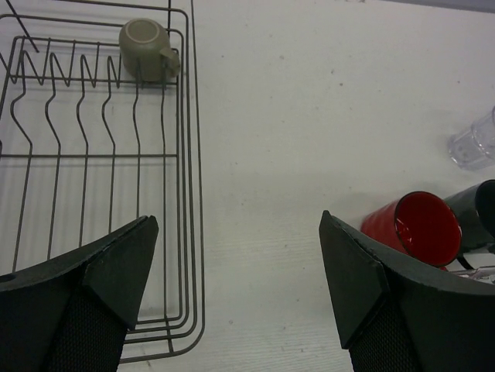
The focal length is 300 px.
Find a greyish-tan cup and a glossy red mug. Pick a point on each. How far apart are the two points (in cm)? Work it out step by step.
Greyish-tan cup: at (143, 39), depth ≈ 36.1 cm
Glossy red mug: at (418, 225), depth ≈ 40.5 cm
Offset across the image ≈ 42.4 cm
Depth offset = 40.5 - 36.1 = 4.4 cm
Total distance = √(offset across the image² + depth offset²) = √(42.4² + 4.4²) = 42.6 cm
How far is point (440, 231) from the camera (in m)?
0.373
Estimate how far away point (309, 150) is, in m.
0.443
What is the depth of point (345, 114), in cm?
47.9
